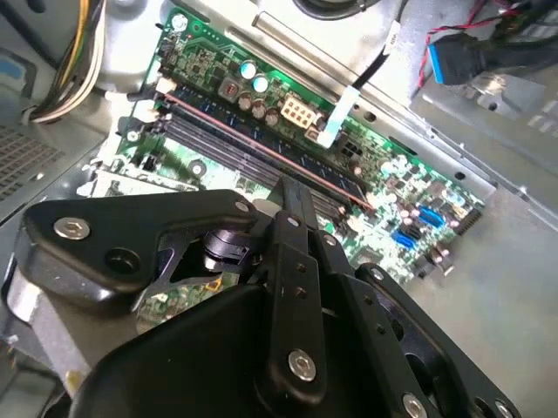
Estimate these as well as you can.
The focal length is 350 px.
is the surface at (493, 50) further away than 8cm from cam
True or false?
true
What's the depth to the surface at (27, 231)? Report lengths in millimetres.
64mm.
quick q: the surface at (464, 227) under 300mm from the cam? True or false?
true
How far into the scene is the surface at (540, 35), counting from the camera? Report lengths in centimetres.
Around 13.7cm.
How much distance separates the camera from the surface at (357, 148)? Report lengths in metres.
0.212m, roughly.
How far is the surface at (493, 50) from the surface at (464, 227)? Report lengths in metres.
The distance is about 0.144m.
